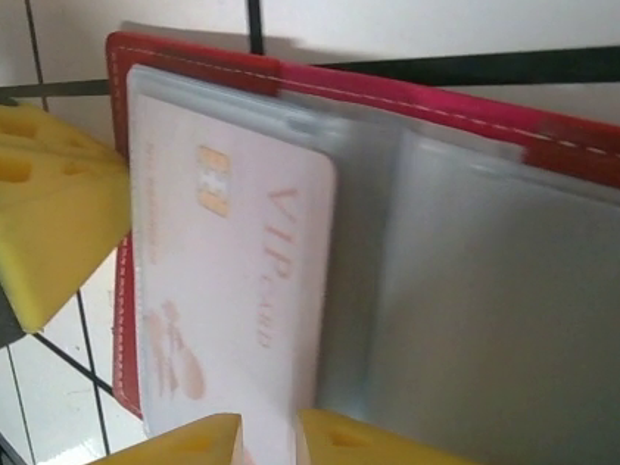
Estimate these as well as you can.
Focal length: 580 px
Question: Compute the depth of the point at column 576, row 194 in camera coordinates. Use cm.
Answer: ~6.9 centimeters.

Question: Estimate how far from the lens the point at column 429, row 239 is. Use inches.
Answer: ~3.3 inches.

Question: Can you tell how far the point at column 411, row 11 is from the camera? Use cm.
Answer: ~8.1 centimeters.

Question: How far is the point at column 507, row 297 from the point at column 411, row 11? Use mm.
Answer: ~41 millimeters.

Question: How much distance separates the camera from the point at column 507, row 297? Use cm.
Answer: ~7.8 centimeters.

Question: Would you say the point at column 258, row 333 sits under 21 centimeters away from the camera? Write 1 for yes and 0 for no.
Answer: 1

